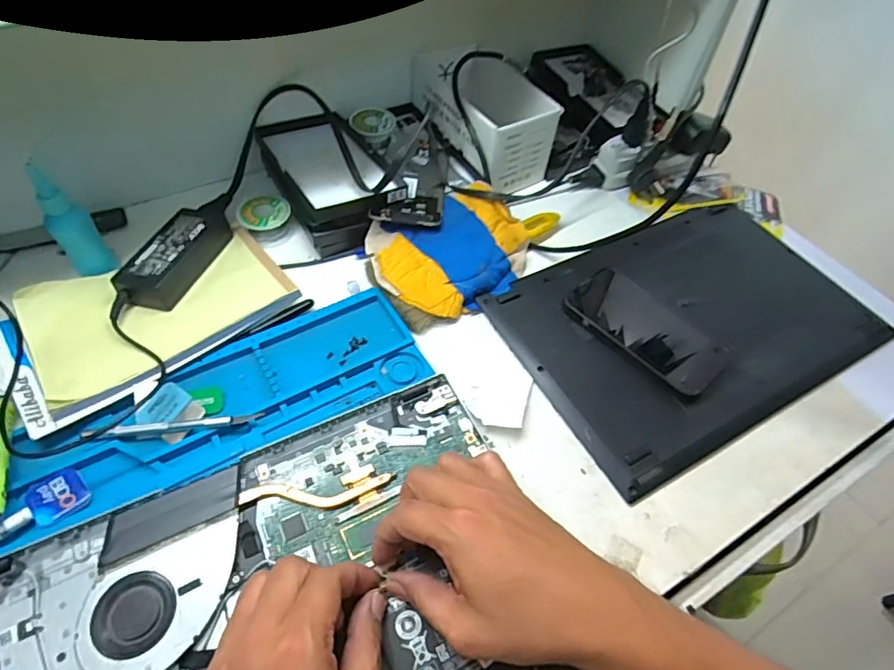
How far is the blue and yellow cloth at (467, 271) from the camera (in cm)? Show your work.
Endpoints: (372, 273), (548, 213)
Real size ≈ 19.5 cm
Size in the image = sqrt((548 - 372)^2 + (273 - 213)^2) = 186 px
Focal length ≈ 520 px
Distance = focal length * real size / size in the image = 520 * 19.5 / 186 = 54.5 cm
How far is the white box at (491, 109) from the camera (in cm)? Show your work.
Endpoints: (423, 53), (542, 180)
Real size ≈ 21.5 cm
Size in the image = sqrt((542 - 423)^2 + (180 - 53)^2) = 174 px
Distance = focal length * real size / size in the image = 520 * 21.5 / 174 = 64.3 cm
